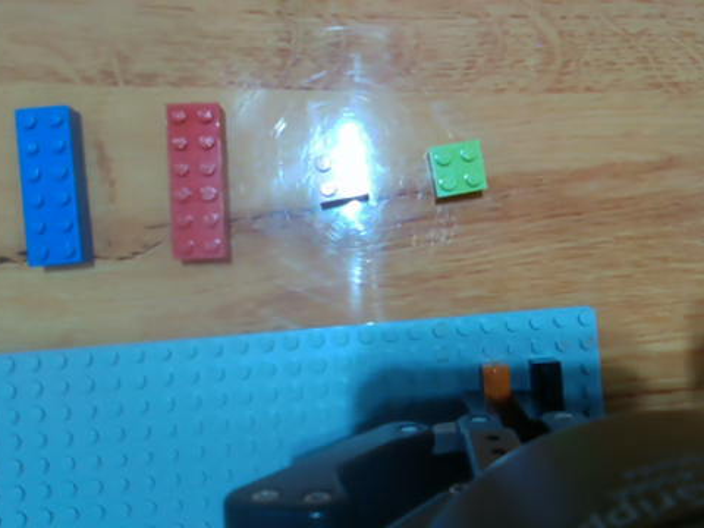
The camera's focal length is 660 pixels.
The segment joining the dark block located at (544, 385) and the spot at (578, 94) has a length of 96mm.
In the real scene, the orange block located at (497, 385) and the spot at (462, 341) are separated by 18mm, point to point.
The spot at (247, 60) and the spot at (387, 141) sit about 52mm from each other.
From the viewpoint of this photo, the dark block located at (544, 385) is 204mm away.
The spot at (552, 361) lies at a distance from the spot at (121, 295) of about 139mm.
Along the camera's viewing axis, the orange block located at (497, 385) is 205mm out.
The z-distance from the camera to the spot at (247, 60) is 218mm.
